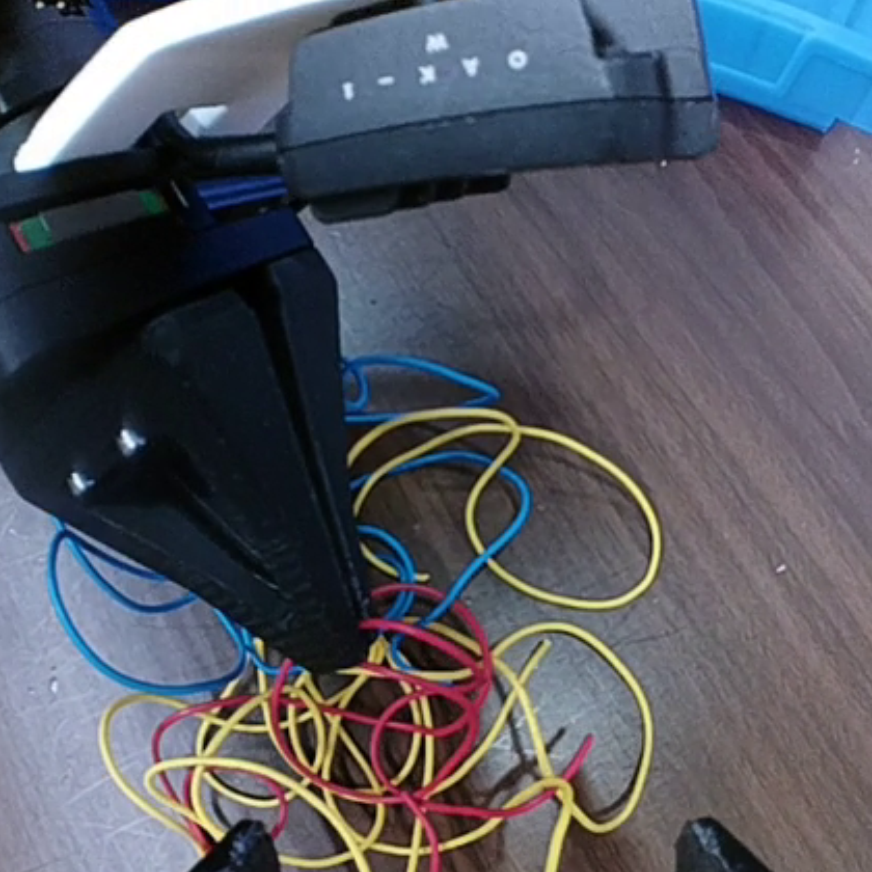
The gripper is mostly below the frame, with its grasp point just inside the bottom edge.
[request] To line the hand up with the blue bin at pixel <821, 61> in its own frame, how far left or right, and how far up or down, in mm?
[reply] Shift 122 millimeters to the right and 146 millimeters up.
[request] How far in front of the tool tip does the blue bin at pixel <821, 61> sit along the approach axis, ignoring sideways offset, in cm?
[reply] Approximately 17.5 centimeters.
